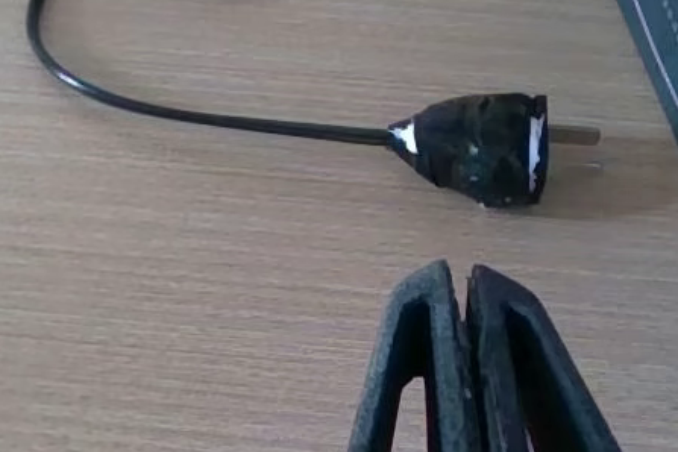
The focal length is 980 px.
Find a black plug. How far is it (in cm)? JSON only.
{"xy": [472, 140], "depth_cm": 25.7}
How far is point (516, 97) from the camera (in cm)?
25.7
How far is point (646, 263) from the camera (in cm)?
26.0
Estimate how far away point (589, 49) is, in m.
0.307
